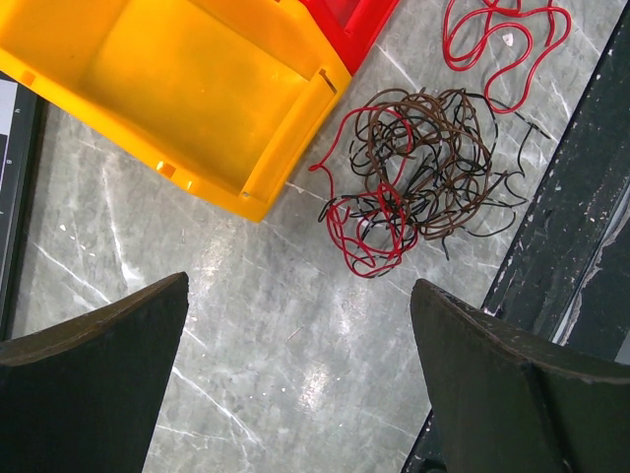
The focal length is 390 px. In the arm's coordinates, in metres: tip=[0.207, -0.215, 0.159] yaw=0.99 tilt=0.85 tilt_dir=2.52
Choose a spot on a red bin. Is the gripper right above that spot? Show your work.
Red bin: pixel (350, 24)
Where the gripper would land: (298, 255)
Gap right in the picture ≈ 0.032 m
Gap up in the picture ≈ 0.151 m
Picture right, in the arm's axes = (cos(yaw), sin(yaw)) = (cos(0.99), sin(0.99)) = (0.549, 0.836)
Picture up, in the arm's axes = (-sin(yaw), cos(yaw)) = (-0.836, 0.549)
Move = gap right × picture right + gap up × picture up = 0.032 × (0.549, 0.836) + 0.151 × (-0.836, 0.549) = (-0.109, 0.110) m
New position = tip + move = (0.207, -0.215) + (-0.109, 0.110) = (0.098, -0.105) m
Length of the move = √((-0.109)² + 0.110²) = 0.155 m
Lined up (within 0.02 m)? 0.155 ≥ 0.02, so no
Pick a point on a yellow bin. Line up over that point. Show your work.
Yellow bin: pixel (215, 91)
Where the gripper would land: (298, 255)
Gap right in the picture ≈ -0.063 m
Gap up in the picture ≈ 0.122 m
Picture right, in the arm's axes = (cos(yaw), sin(yaw)) = (cos(0.99), sin(0.99)) = (0.549, 0.836)
Picture up, in the arm's axes = (-sin(yaw), cos(yaw)) = (-0.836, 0.549)
Move = gap right × picture right + gap up × picture up = -0.063 × (0.549, 0.836) + 0.122 × (-0.836, 0.549) = (-0.137, 0.014) m
New position = tip + move = (0.207, -0.215) + (-0.137, 0.014) = (0.070, -0.201) m
Length of the move = √((-0.137)² + 0.014²) = 0.138 m
Lined up before moving (within 0.02 m)? 0.138 ≥ 0.02, so no
